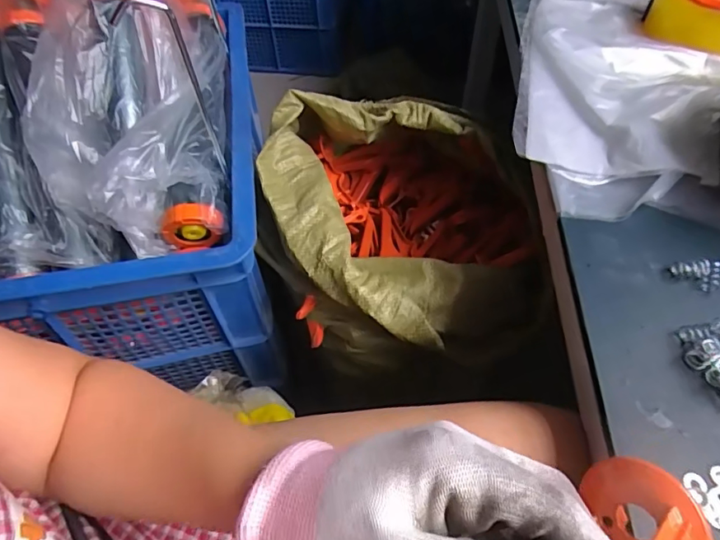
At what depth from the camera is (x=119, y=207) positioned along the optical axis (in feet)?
1.610

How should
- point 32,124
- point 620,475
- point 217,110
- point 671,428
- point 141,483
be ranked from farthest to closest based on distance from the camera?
point 217,110 → point 32,124 → point 671,428 → point 141,483 → point 620,475

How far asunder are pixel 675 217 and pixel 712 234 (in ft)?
0.099

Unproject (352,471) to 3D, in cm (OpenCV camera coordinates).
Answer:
(-0.3, 7.9, 20.0)

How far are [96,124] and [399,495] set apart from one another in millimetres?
528

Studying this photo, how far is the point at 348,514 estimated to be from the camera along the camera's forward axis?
0.186 m

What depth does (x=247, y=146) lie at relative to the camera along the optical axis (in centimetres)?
60.4

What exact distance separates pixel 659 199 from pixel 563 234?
0.287ft

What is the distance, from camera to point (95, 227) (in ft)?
1.801

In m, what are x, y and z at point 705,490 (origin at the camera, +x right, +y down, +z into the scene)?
(0.201, 0.127, 0.292)

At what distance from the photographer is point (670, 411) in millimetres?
324

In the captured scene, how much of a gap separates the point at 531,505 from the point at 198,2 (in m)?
0.740

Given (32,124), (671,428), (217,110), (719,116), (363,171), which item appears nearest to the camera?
(671,428)

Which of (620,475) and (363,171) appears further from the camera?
(363,171)

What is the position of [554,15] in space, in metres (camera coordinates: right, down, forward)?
(0.242, -0.318, 0.581)

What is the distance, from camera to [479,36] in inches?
34.97

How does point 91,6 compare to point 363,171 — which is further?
point 363,171

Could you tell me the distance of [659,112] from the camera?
17.76 inches

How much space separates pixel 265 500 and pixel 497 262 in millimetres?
390

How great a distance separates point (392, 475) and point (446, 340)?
1.156 ft

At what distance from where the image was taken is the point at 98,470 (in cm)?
29.3

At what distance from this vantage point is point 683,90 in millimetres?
462

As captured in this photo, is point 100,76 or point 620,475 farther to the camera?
point 100,76
